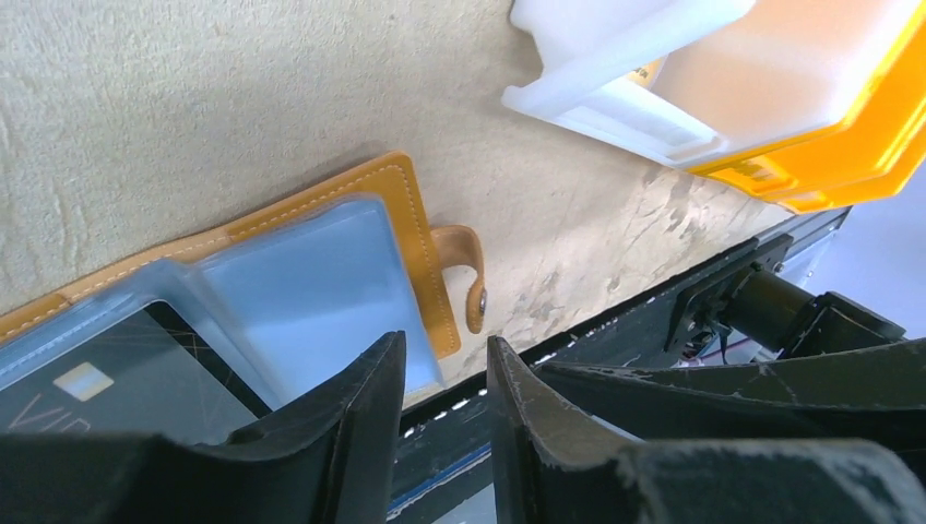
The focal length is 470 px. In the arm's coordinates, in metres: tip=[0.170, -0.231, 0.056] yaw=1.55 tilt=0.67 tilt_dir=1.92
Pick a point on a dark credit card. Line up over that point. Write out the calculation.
Dark credit card: pixel (115, 388)
Going straight down, the gripper lands at: (411, 308)
Gap right in the picture ≈ -0.086 m
Gap up in the picture ≈ 0.000 m
Picture right, in the arm's axes = (cos(yaw), sin(yaw)) = (cos(1.55), sin(1.55)) = (0.021, 1.000)
Picture up, in the arm's axes = (-sin(yaw), cos(yaw)) = (-1.000, 0.021)
Move = gap right × picture right + gap up × picture up = -0.086 × (0.021, 1.000) + 0.000 × (-1.000, 0.021) = (-0.002, -0.086) m
Goal = tip + move = (0.170, -0.231) + (-0.002, -0.086) = (0.168, -0.317) m
Distance to move = √((-0.002)² + (-0.086)²) = 0.086 m
Lined up before moving (within 0.02 m)? 0.086 ≥ 0.02, so no
